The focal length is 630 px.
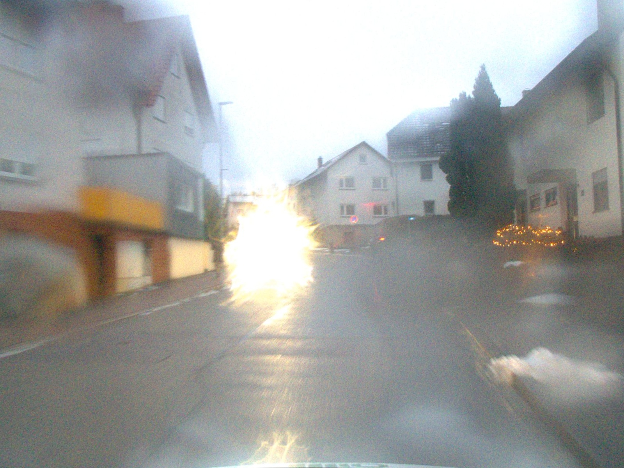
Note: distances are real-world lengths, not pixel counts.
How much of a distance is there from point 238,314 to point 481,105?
56.1 ft

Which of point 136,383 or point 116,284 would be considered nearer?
point 136,383

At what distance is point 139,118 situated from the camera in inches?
1203

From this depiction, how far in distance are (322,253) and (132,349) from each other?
150 ft

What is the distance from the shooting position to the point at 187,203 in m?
25.6

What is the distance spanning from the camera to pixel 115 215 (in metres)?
18.7

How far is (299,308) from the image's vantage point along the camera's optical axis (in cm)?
1304

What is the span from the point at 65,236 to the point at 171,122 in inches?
642

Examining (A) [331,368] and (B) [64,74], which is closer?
(A) [331,368]

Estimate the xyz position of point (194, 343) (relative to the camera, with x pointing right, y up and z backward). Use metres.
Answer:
(-1.71, -1.51, -9.11)

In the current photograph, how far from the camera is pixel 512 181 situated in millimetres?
25986

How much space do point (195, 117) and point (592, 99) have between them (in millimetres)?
22861

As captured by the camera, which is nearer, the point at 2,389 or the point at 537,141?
the point at 2,389

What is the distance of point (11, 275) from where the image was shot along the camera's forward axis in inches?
471

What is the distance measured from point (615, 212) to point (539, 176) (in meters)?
3.74

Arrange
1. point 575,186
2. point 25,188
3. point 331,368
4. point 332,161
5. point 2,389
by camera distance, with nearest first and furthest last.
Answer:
point 2,389 → point 331,368 → point 25,188 → point 575,186 → point 332,161

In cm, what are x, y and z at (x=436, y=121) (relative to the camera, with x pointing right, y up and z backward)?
(991, 859, -5029)

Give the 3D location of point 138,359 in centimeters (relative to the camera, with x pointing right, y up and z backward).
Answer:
(-223, -154, -808)

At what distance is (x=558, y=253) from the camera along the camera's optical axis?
62.6 feet

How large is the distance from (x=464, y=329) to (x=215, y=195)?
30.8 meters

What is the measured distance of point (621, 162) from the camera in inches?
738

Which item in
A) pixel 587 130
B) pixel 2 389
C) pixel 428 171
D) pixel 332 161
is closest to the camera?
pixel 2 389

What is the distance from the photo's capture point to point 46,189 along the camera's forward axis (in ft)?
58.1
